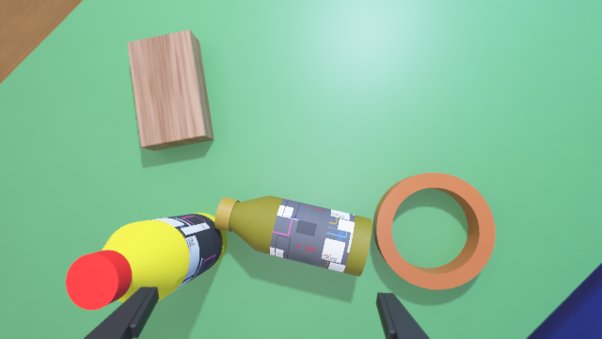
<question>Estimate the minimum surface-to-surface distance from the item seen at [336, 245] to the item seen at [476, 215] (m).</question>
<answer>0.006 m</answer>
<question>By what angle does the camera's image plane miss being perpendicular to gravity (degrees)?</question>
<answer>6°</answer>
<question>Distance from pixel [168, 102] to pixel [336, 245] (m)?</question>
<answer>0.206 m</answer>
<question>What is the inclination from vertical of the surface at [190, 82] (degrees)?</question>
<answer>90°</answer>
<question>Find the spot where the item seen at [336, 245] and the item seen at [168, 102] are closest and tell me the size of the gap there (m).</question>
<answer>0.061 m</answer>
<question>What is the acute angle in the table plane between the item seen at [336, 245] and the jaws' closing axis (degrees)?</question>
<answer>11°</answer>
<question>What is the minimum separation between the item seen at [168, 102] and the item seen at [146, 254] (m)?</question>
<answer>0.070 m</answer>
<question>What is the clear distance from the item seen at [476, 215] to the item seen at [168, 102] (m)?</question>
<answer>0.176 m</answer>
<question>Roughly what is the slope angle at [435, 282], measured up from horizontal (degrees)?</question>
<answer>0°</answer>
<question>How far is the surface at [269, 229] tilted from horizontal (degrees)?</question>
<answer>2°</answer>
